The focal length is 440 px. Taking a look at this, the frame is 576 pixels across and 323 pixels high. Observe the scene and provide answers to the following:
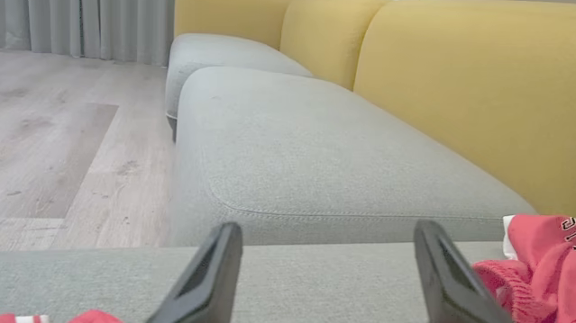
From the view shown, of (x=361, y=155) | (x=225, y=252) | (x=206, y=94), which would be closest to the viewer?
(x=225, y=252)

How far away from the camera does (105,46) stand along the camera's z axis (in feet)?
10.92

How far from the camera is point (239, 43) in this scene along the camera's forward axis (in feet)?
7.57

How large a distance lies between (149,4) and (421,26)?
2581 millimetres

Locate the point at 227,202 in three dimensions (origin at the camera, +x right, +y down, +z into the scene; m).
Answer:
(-0.076, 0.054, 0.569)

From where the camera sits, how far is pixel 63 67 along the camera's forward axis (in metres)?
2.87

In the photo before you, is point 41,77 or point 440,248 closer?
point 440,248

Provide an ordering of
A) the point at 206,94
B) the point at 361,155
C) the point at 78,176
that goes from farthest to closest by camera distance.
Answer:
1. the point at 78,176
2. the point at 206,94
3. the point at 361,155

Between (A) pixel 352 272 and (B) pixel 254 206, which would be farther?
(B) pixel 254 206

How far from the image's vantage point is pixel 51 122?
181.3 centimetres

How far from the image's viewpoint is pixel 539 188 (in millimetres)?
748

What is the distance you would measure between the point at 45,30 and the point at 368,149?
315.5cm

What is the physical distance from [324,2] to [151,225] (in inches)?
53.76

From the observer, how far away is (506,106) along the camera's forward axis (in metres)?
0.86

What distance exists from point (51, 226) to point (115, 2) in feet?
8.50

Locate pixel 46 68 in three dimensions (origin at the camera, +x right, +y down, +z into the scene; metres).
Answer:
(-1.405, -0.537, 2.734)

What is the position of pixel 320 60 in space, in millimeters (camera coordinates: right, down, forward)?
(145, -434, 1954)

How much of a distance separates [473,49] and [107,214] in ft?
3.22

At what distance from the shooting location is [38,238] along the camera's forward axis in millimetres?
1008

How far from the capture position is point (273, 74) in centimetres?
142.7

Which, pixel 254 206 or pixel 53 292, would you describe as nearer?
pixel 53 292

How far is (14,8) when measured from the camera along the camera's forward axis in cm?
311.0

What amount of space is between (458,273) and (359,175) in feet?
1.86
